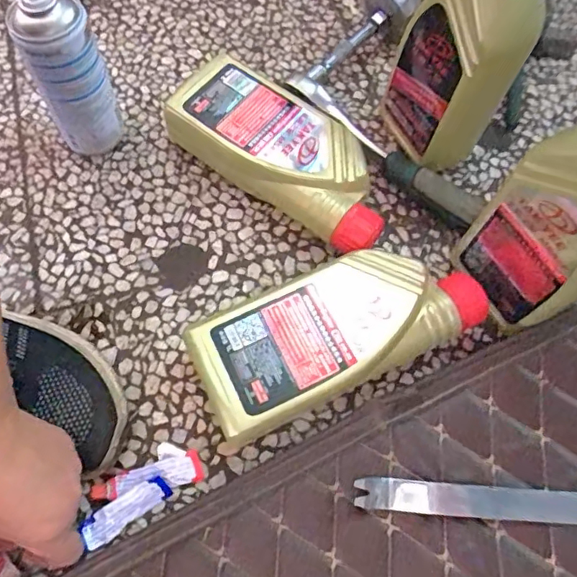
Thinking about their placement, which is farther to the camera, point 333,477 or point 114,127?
point 114,127

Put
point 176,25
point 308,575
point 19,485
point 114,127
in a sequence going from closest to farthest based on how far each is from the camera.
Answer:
point 19,485 → point 308,575 → point 114,127 → point 176,25

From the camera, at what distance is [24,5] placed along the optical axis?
401mm

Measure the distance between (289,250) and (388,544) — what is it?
0.851 ft

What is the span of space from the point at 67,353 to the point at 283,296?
18.7cm

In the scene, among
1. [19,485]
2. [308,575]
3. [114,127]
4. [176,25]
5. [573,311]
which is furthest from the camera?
[176,25]

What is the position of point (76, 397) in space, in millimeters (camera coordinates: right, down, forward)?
(-165, 84, 417)

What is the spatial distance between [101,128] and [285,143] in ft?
0.615

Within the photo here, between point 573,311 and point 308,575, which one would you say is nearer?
point 308,575

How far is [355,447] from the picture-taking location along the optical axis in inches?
17.56

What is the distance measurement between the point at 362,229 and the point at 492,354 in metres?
0.150

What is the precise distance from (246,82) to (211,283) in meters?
0.203

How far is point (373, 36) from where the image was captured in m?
0.628

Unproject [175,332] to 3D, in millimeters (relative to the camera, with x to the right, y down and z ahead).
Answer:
(-103, 39, 490)

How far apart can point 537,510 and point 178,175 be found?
0.431m

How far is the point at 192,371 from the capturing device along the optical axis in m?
0.476

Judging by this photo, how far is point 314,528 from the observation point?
428mm

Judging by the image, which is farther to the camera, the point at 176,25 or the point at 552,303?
the point at 176,25

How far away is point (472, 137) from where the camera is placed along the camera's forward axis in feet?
1.782

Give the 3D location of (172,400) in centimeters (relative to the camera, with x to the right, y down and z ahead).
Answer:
(-10.1, 9.6, 46.8)

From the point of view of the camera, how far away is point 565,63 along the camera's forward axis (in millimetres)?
633

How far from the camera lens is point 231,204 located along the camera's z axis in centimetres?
54.2

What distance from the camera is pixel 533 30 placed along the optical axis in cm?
40.4
